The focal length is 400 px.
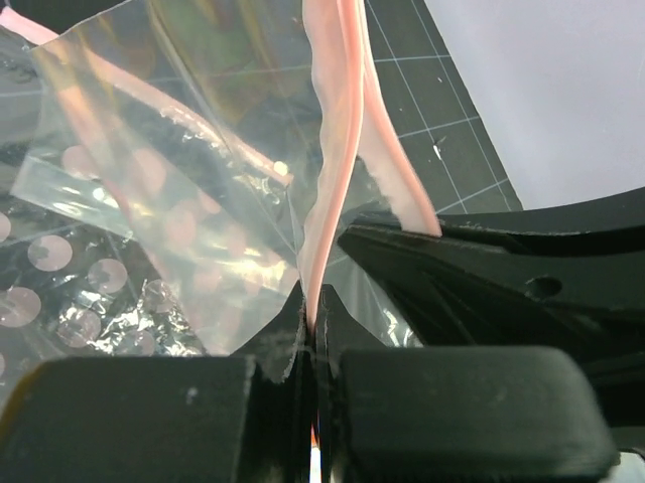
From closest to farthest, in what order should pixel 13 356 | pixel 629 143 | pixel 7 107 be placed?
pixel 13 356 < pixel 7 107 < pixel 629 143

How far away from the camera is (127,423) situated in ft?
0.10

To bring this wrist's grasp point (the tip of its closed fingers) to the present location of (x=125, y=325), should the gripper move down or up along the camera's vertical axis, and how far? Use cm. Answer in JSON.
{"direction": "down", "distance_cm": 4.2}

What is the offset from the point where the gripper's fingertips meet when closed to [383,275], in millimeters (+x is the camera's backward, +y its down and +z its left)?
(-6, -6, -27)

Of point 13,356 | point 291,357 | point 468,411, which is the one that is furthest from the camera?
point 13,356

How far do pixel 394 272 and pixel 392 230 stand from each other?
1.6 cm

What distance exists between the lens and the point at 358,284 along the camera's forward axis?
413mm

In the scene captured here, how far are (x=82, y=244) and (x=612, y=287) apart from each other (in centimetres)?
31.4

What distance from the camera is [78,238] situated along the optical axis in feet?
0.94

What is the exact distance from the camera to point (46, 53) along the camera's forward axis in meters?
0.31

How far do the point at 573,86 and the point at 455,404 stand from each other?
2.238 ft

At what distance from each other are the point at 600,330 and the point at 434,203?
1.382ft

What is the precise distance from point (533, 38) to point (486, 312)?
61.8 centimetres

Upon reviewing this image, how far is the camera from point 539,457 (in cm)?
2.9

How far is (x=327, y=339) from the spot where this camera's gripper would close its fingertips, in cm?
6.0

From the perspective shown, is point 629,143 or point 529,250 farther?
point 629,143

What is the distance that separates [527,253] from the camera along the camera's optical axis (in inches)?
5.22

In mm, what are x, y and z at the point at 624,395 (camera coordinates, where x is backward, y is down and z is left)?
(-103, 40, -79)

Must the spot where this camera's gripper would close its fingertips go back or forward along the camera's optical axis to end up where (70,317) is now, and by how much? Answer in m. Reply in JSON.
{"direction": "forward", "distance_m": 0.123}

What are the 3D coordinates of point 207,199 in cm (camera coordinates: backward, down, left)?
(-36.0, -4.0, 10.6)

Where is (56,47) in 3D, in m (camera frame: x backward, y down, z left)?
(-0.313, -0.157, 0.214)

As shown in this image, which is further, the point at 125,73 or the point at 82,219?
the point at 125,73

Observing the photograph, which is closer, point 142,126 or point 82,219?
point 82,219

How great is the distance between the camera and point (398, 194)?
5.69 inches

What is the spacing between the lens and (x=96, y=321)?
279 millimetres

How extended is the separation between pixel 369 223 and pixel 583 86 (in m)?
0.57

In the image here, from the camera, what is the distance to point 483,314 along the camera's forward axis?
0.421 ft
